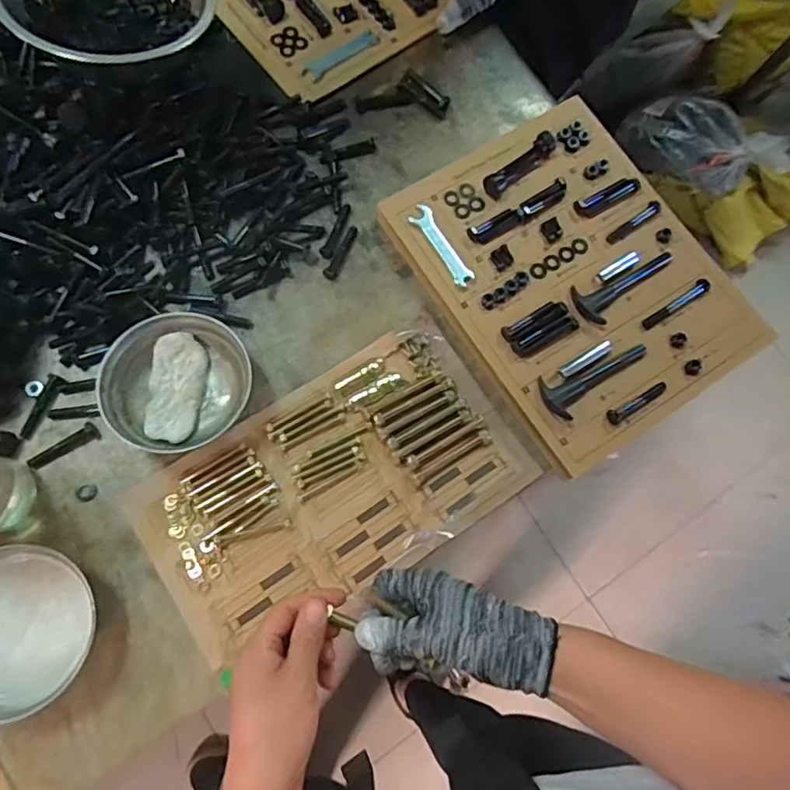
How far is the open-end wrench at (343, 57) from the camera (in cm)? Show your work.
Edge pixels: (303, 76), (373, 32)
Physical size across the view ≈ 10.9 cm
Size in the image = √((373 − 303)² + (76 − 32)²) = 83 px
Focal length ≈ 580 px
Distance = focal length × physical size / size in the image = 580 × 10.9 / 83 = 76.2 cm
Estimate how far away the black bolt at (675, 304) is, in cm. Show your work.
Edge pixels: (644, 329), (709, 282)
Physical size across the view ≈ 9.2 cm
Size in the image = √((709 − 644)² + (329 − 282)²) = 80 px
Distance = focal length × physical size / size in the image = 580 × 9.2 / 80 = 66.7 cm
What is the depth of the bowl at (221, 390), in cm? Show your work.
Edge pixels: (95, 383), (253, 383)
Physical size across the view ≈ 16.5 cm
Size in the image = 253 − 95 = 158 px
Distance = focal length × physical size / size in the image = 580 × 16.5 / 158 = 60.6 cm
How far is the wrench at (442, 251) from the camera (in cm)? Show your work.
Edge pixels: (415, 207), (471, 283)
Physical size across the view ≈ 10.9 cm
Size in the image = √((471 − 415)² + (283 − 207)²) = 94 px
Distance = focal length × physical size / size in the image = 580 × 10.9 / 94 = 67.3 cm
